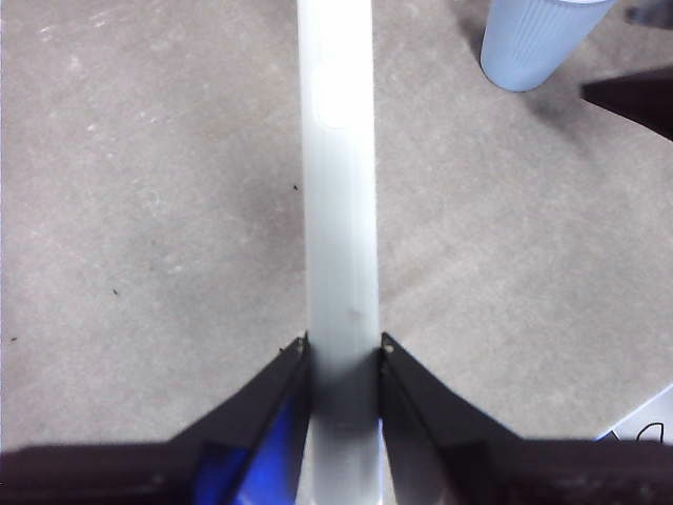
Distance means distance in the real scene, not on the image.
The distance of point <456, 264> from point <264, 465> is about 27.8 centimetres.
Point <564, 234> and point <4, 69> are 46.3 centimetres apart.
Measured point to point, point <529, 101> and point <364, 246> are 32.5 centimetres apart.
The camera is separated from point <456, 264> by 34.3 centimetres.
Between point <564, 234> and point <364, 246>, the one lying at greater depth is point <564, 234>.
